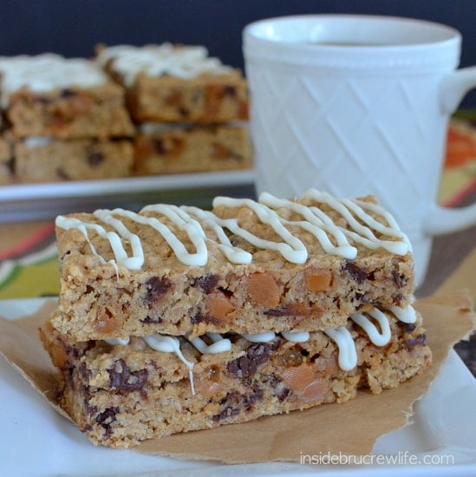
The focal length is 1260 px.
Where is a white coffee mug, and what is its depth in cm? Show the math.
Position in the image: (357, 114)
Endpoints: (256, 22), (474, 215)
Apparent size = sqrt((474 - 256)^2 + (215 - 22)^2) = 291 px
Actual size: about 11.0 cm
Distance from the camera = focal length * actual size / apparent size = 1260 * 11.0 / 291 = 47.6 cm
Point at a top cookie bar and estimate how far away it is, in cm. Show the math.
Position in the image: (229, 268)
Endpoints: (62, 278), (411, 255)
Apparent size = sqrt((411 - 62)^2 + (278 - 255)^2) = 350 px
Actual size: about 10.0 cm
Distance from the camera = focal length * actual size / apparent size = 1260 * 10.0 / 350 = 36.0 cm
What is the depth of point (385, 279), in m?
0.363
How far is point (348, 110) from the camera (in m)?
0.469
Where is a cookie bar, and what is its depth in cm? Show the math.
Position in the image: (226, 375)
Endpoints: (60, 395), (429, 351)
Apparent size = sqrt((429 - 60)^2 + (395 - 351)^2) = 372 px
Actual size: about 10.8 cm
Distance from the camera = focal length * actual size / apparent size = 1260 * 10.8 / 372 = 36.6 cm
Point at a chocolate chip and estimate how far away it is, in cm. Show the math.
Position in the image: (251, 359)
Endpoints: (231, 374), (278, 340)
Apparent size = sqrt((278 - 231)^2 + (374 - 340)^2) = 58 px
Actual size: about 1.7 cm
Distance from the camera = focal length * actual size / apparent size = 1260 * 1.7 / 58 = 36.9 cm
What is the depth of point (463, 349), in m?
0.426
